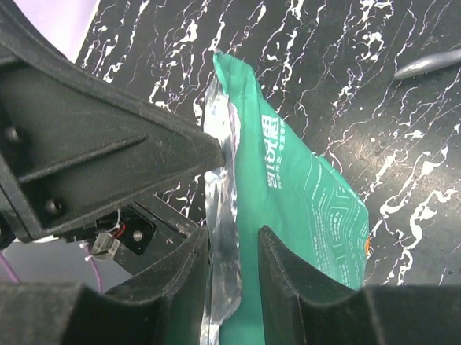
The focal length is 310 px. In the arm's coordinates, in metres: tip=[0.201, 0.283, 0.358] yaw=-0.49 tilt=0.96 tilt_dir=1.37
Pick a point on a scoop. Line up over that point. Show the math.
Scoop: at (434, 62)
Where the gripper would land: (233, 232)
Error right in the image ~ 0.145 m
Error up in the image ~ 0.187 m
Image right, in the arm's axes = (cos(yaw), sin(yaw)) = (cos(-0.49), sin(-0.49)) = (0.882, -0.471)
Image up, in the arm's axes = (-sin(yaw), cos(yaw)) = (0.471, 0.882)
Move = error right * image right + error up * image up = 0.145 * (0.882, -0.471) + 0.187 * (0.471, 0.882) = (0.216, 0.097) m
New position = tip + move = (0.201, 0.283) + (0.216, 0.097) = (0.417, 0.380) m
Length of the move = sqrt(0.216**2 + 0.097**2) = 0.237 m
Lined up before the move (within 0.02 m)? 0.237 >= 0.02, so no
